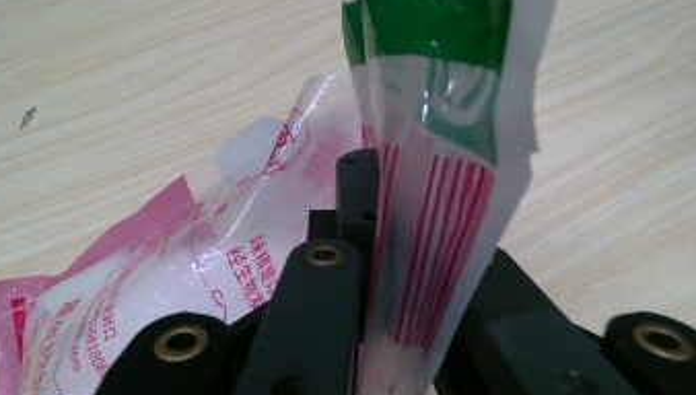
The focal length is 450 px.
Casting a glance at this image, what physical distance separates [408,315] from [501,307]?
0.59 inches

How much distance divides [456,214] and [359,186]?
3.8cm

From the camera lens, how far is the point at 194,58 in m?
0.251

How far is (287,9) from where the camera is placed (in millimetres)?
266

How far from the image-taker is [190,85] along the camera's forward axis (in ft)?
0.788

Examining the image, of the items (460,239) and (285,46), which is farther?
(285,46)

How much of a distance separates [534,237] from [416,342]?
12.2cm

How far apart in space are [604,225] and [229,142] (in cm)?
16.7

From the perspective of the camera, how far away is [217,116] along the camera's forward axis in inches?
8.91

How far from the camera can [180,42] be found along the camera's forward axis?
260 millimetres

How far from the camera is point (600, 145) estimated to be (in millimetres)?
196

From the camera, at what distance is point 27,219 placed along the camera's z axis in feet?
0.672

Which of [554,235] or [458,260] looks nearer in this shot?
[458,260]

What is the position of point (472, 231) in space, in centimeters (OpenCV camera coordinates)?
(1.6, 0.4, 5.9)

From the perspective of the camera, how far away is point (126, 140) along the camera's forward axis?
0.224 m

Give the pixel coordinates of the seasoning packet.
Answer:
(433, 126)

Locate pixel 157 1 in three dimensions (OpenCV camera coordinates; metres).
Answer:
(-0.123, -0.127, 0.284)

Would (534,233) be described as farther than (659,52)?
No
